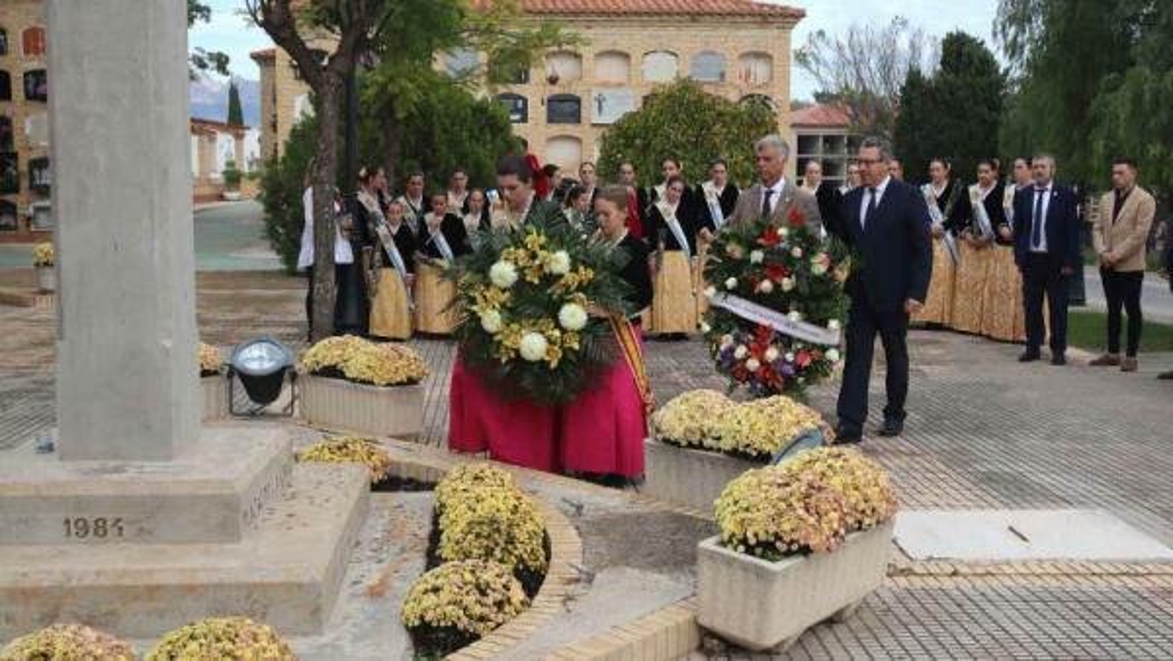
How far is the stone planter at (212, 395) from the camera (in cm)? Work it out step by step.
Edges: (213, 374), (216, 421)
Actual size ~ 32.9 cm
Apparent size = sqrt((216 - 213)**2 + (421 - 374)**2) = 47 px
Focal length ~ 1330 px
Depth = focal length * actual size / apparent size = 1330 * 32.9 / 47 = 931.0 cm
